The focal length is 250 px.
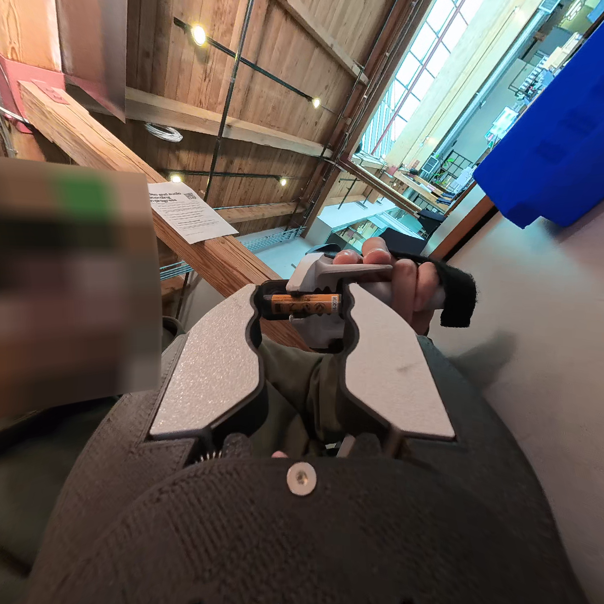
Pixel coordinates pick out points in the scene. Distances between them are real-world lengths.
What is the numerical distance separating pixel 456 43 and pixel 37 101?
6548mm

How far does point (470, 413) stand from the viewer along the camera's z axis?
66mm

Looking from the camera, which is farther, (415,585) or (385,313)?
(385,313)

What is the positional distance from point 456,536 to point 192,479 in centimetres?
4.8

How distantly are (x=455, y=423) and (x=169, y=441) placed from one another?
70 millimetres

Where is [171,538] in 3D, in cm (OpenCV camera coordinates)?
(-2.2, 4.0, 4.3)

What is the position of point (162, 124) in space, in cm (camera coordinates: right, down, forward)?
(-127.7, -162.4, 231.4)

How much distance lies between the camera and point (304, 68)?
11.341ft

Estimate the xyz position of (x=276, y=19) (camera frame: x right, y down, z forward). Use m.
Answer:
(-0.280, -3.041, 2.729)

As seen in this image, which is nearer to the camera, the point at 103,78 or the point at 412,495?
the point at 412,495

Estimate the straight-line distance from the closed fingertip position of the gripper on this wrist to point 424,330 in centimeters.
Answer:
13.7

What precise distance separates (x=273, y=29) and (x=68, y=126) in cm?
276.2

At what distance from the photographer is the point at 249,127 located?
312.3cm

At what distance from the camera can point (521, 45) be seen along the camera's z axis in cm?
430.4

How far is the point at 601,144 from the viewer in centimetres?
20.9

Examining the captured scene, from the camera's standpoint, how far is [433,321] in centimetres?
39.2

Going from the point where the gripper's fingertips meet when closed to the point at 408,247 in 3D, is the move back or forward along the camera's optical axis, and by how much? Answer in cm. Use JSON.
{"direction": "forward", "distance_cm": 126.1}

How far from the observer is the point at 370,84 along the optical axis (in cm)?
432.5

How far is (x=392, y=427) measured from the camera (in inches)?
2.50

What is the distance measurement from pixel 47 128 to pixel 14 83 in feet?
0.875

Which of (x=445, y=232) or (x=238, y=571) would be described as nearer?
(x=238, y=571)

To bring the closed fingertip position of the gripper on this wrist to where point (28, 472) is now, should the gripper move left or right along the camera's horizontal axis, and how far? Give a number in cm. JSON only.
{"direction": "left", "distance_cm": 28.9}

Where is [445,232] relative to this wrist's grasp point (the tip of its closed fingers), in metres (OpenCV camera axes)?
(0.471, -0.221, 0.689)

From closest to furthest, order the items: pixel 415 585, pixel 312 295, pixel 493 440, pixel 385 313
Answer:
pixel 415 585 → pixel 493 440 → pixel 385 313 → pixel 312 295

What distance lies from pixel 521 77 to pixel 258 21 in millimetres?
4756

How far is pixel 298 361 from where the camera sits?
0.467 meters

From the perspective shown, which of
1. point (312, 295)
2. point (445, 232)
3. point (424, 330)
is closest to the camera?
point (312, 295)
